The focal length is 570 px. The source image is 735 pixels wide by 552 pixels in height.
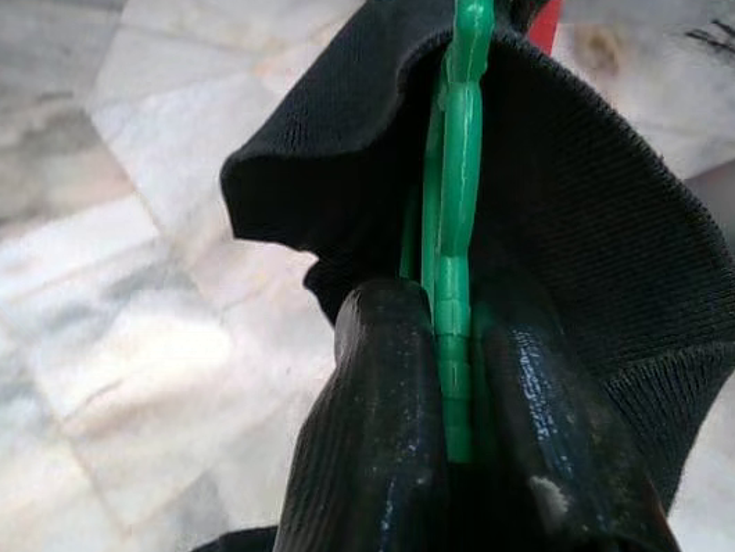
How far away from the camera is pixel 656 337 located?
0.09 meters

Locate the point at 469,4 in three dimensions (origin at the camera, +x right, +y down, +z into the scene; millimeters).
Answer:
(14, -38, 77)

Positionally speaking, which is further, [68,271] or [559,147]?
[68,271]

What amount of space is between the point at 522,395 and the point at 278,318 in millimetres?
907

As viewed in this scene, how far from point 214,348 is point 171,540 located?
281 mm

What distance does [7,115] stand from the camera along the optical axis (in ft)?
3.71

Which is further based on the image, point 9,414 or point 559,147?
point 9,414

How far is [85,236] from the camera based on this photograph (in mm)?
1018

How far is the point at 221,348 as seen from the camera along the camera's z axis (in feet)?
3.04

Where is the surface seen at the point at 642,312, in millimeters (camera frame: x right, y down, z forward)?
(48, 6, 94)

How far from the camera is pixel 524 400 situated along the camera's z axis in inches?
2.35

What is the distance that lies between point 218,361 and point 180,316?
10.4 centimetres

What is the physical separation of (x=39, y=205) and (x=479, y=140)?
44.92 inches

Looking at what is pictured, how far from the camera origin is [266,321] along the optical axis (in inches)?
37.33

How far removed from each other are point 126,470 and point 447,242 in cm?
89.2

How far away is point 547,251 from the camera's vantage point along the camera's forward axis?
0.10 metres

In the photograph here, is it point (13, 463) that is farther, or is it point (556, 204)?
point (13, 463)

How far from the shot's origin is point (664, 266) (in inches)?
3.54

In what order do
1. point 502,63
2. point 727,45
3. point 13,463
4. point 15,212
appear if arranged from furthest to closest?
1. point 727,45
2. point 15,212
3. point 13,463
4. point 502,63

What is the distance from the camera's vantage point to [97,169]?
42.44 inches

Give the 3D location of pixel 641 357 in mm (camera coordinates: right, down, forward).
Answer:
(47, 14, 93)

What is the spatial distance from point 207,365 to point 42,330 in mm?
280

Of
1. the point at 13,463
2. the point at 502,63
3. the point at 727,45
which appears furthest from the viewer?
the point at 727,45
